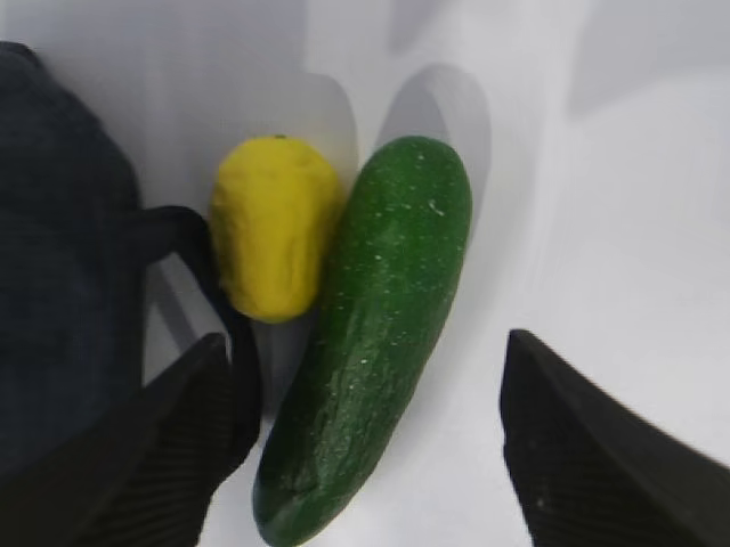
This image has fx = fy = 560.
Query: If the arm picks up objects in order from the right of the image to the left, which does it grab first, the cucumber or the lemon?
Result: the cucumber
Query: If we want the lemon and the cucumber less likely to touch, which way should the cucumber be nudged sideways in the picture, left or right?
Result: right
